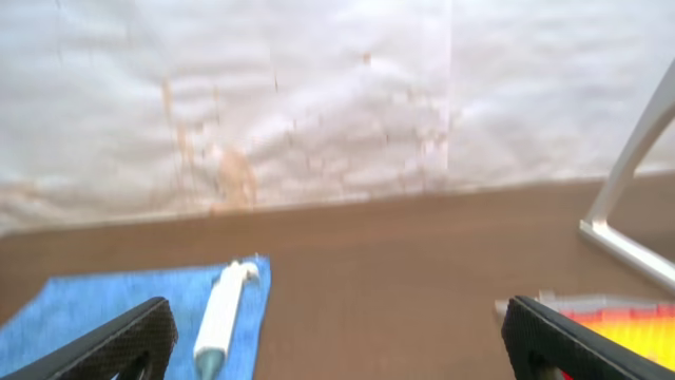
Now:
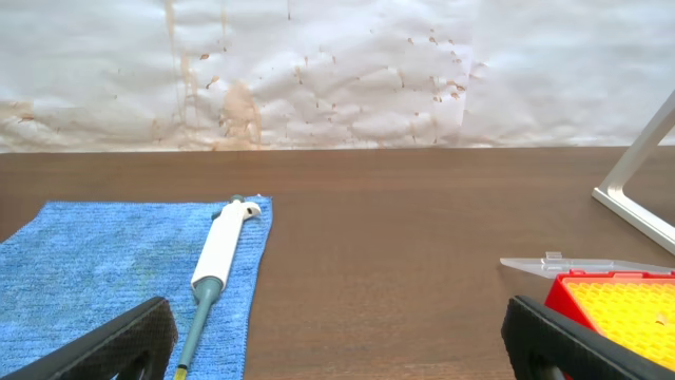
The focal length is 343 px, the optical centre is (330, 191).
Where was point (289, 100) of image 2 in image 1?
[281, 160]
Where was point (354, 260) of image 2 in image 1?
[353, 316]
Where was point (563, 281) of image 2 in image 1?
hidden
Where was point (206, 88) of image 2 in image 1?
[201, 156]
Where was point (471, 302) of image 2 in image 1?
[471, 351]
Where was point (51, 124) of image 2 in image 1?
[53, 199]
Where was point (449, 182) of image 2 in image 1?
[440, 227]
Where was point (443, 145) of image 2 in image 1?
[432, 189]
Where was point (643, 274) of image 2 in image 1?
[630, 310]
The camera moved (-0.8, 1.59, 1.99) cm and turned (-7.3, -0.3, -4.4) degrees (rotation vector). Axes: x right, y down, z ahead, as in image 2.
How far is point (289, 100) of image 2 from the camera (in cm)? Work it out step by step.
In image 1: (281, 160)
Lens distortion: small
Corrected for the turn = (281, 160) rotated by (7.3, 0.3, 4.4) degrees = (286, 112)
Disparity in y = 112 − 100 = 12 px
Pixels from centre = 112 − 191 = -79 px
Depth = (focal length × move down − pixels from centre × move ahead) ÷ disparity = (343 × 1.59 − (-79) × 1.99) ÷ 12 = (545.37 − (-157.21)) ÷ 12 = 702.58 ÷ 12 = 58.5 cm
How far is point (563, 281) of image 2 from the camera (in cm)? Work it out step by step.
In image 1: hidden, so can't triangulate
Depth by eye ≈ 26.0 cm
